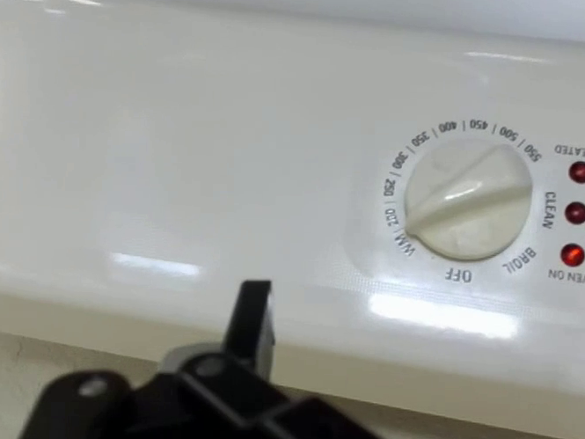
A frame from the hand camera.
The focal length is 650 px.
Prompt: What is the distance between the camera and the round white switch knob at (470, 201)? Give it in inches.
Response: Looks like 9.9 in.

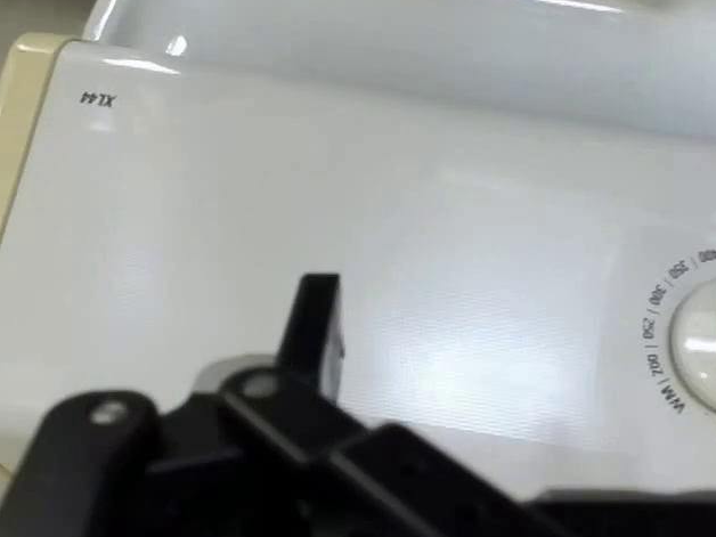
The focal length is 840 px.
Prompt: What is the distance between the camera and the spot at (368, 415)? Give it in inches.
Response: Looks like 11.8 in.

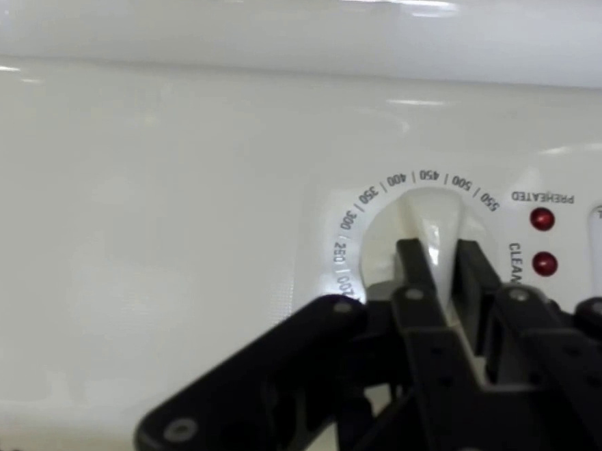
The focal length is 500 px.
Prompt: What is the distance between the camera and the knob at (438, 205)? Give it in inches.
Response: Looks like 7.0 in.

